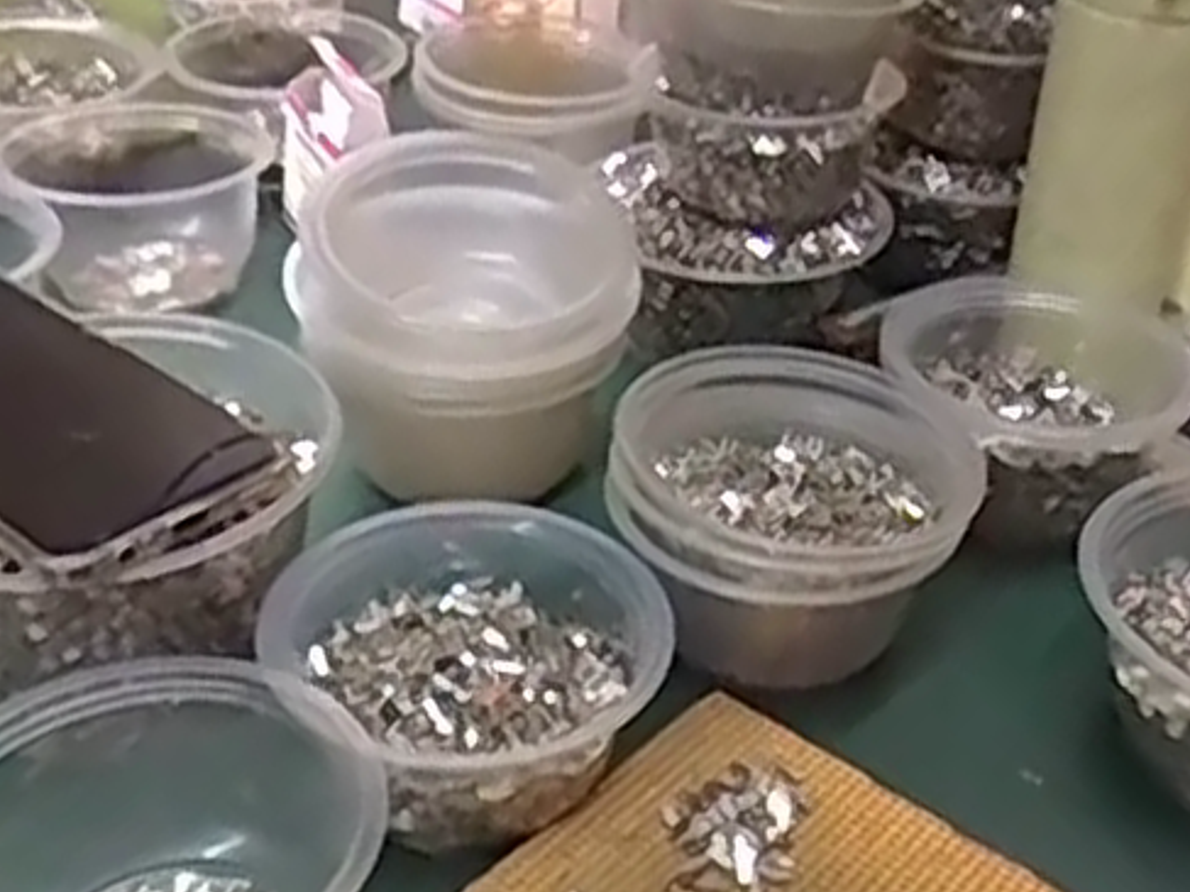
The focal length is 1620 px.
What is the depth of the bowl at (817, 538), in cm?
53.7
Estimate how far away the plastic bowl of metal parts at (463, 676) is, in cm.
48.7
